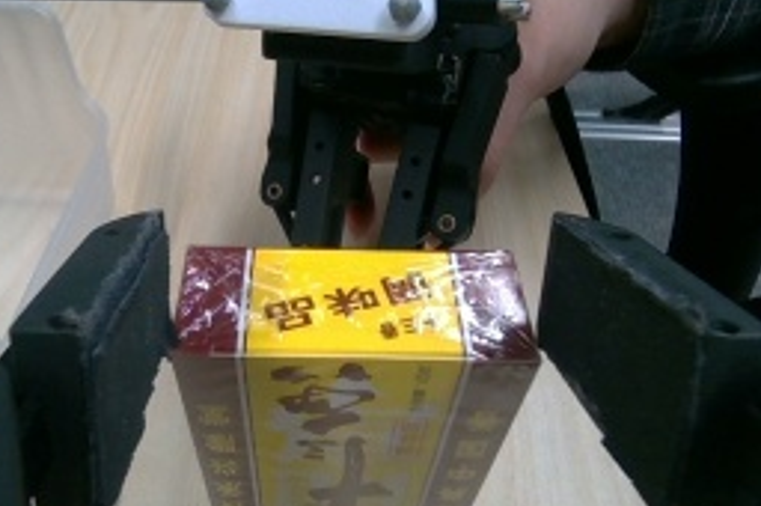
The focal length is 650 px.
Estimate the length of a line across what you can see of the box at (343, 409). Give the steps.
Real size ~ 4.9 cm
Edge pixels: (188, 409), (515, 409)
Size in pixels = 515 - 188 = 327 px
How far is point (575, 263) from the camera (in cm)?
8.8
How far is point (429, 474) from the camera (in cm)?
11.5
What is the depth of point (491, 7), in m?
0.165
